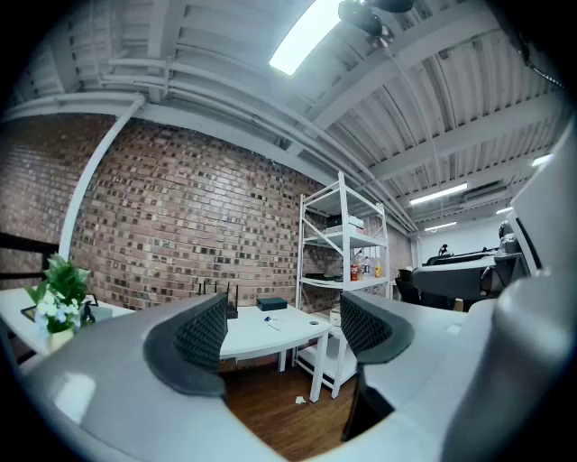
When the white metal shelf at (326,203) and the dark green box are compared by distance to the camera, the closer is the dark green box.
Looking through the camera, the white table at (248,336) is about 59.7cm away.
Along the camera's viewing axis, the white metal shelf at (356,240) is 117.3cm out.
